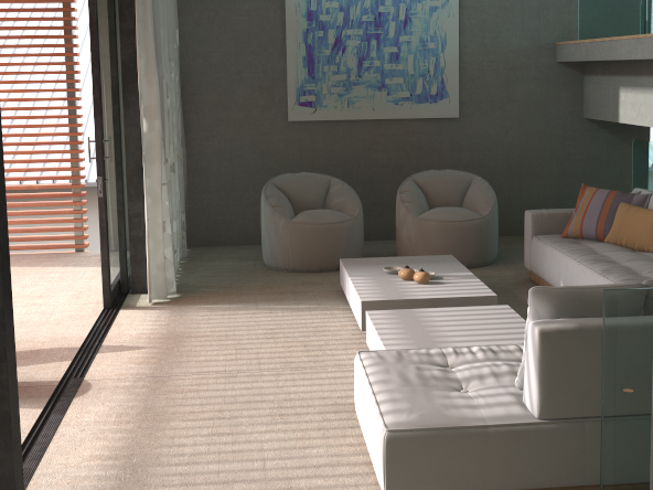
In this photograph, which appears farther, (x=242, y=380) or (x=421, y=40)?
(x=421, y=40)

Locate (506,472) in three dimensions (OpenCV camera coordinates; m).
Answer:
(0.70, 0.88, 3.79)

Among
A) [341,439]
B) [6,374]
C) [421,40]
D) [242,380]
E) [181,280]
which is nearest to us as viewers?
[6,374]

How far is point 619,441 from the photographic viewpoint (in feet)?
11.1

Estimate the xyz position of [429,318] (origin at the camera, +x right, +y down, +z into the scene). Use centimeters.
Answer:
(62, 44, 584)

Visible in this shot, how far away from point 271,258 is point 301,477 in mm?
4412

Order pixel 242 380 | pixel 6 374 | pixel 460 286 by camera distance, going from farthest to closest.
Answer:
pixel 460 286 > pixel 242 380 > pixel 6 374

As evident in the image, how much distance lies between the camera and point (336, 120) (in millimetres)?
9670

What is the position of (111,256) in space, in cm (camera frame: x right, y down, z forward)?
(-165, 9, 758)

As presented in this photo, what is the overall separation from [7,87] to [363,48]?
717 centimetres

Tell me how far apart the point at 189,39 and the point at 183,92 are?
0.52 meters

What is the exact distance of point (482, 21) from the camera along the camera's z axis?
378 inches

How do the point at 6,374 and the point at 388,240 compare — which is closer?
the point at 6,374

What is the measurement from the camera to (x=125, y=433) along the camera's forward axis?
481 centimetres

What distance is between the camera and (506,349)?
4.63 m

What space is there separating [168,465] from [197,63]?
228 inches

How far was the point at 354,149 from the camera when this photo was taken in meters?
9.74

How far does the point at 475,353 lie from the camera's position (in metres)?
4.57

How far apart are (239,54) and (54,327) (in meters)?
3.70

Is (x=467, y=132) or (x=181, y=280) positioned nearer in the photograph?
(x=181, y=280)

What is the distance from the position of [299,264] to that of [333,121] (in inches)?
75.1

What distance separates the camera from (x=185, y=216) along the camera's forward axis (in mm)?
9724

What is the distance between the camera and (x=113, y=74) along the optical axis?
747cm
